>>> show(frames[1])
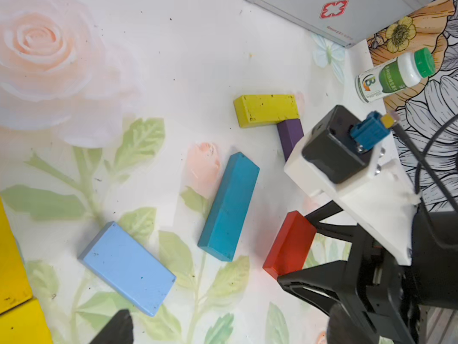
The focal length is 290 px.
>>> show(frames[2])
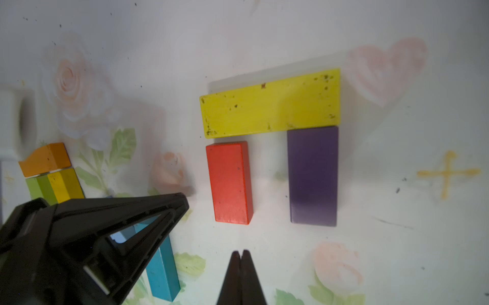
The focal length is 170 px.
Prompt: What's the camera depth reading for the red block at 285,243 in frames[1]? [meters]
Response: 0.262 metres.

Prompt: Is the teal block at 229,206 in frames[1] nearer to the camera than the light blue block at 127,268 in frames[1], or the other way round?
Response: The light blue block.

